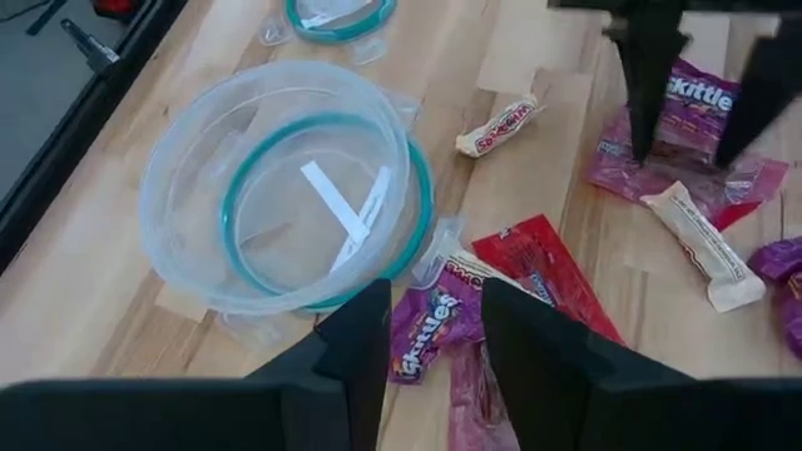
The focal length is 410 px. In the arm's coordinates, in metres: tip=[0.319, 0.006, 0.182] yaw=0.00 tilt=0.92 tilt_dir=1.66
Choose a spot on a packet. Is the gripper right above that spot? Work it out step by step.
Packet: pixel (736, 288)
Going straight down, the gripper lands at: (452, 405)
Gap right in the image ≈ 0.183 m
Gap up in the image ≈ 0.061 m
Image right, in the arm's axes = (cos(yaw), sin(yaw)) = (cos(0.00), sin(0.00)) = (1.000, 0.000)
Image up, in the arm's axes = (-sin(yaw), cos(yaw)) = (0.000, 1.000)
Move = gap right × image right + gap up × image up = 0.183 × (1.000, 0.000) + 0.061 × (0.000, 1.000) = (0.183, 0.061) m
Goal = tip + move = (0.319, 0.006) + (0.183, 0.061) = (0.502, 0.067) m
Length of the move = √(0.183² + 0.061²) = 0.193 m
Lined up (within 0.02 m)? 0.193 ≥ 0.02, so no
